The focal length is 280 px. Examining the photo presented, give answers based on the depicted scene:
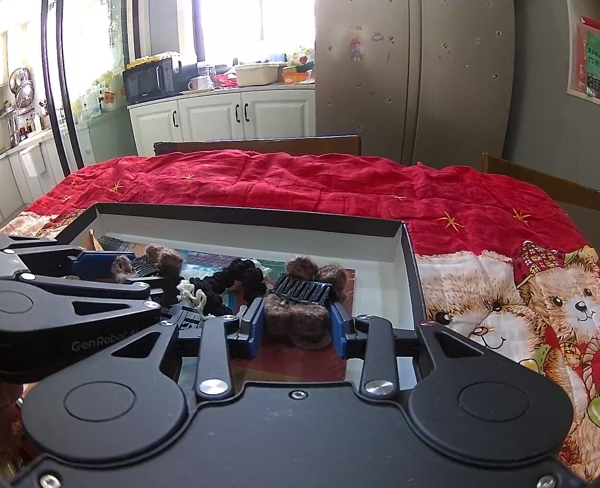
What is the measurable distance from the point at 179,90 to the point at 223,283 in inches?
73.79

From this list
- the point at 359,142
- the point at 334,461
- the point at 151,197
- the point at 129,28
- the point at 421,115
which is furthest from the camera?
the point at 129,28

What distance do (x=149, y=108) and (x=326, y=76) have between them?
4.171 feet

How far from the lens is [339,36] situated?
2.989 ft

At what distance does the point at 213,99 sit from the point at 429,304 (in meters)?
1.698

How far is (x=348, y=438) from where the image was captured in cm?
4.3

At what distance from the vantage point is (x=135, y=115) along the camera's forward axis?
5.252 ft

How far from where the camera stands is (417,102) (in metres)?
1.012

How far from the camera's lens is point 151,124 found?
5.344 ft

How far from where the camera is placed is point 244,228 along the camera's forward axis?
23.4cm

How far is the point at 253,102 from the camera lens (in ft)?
4.821

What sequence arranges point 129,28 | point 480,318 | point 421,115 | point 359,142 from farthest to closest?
point 129,28, point 421,115, point 359,142, point 480,318

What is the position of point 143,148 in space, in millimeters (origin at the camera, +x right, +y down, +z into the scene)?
(-1146, -688, 1758)

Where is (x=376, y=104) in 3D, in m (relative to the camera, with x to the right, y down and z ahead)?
(0.324, -0.584, 1.058)

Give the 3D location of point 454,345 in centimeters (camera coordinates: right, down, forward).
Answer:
(4.8, 3.2, 7.4)

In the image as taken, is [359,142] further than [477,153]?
No

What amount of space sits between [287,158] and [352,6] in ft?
3.113

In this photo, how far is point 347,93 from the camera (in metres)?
1.054

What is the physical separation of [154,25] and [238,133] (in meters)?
1.303

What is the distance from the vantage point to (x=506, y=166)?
0.438m

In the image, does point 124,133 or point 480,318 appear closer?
point 480,318

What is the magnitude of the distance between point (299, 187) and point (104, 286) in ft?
0.877

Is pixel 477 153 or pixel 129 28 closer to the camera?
pixel 477 153
